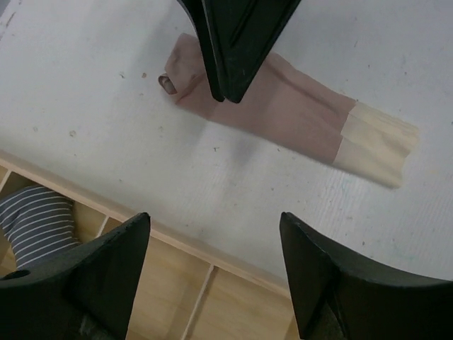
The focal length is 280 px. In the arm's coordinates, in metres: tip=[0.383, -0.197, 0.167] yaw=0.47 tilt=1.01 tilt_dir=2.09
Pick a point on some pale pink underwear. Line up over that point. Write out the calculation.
Pale pink underwear: at (287, 109)
Spot straight below the gripper: (233, 217)
Error right in the picture ≈ 0.061 m
Error up in the picture ≈ 0.120 m
Picture right, in the arm's axes = (cos(yaw), sin(yaw)) = (cos(0.47), sin(0.47)) = (0.892, 0.453)
Picture up, in the arm's axes = (-sin(yaw), cos(yaw)) = (-0.453, 0.892)
Move = error right · picture right + error up · picture up = 0.061 · (0.892, 0.453) + 0.120 · (-0.453, 0.892) = (0.000, 0.135) m
New position = tip + move = (0.383, -0.197) + (0.000, 0.135) = (0.383, -0.062) m
Distance to move = √(0.000² + 0.135²) = 0.135 m
Already lined up (within 0.02 m)? 0.135 ≥ 0.02, so no
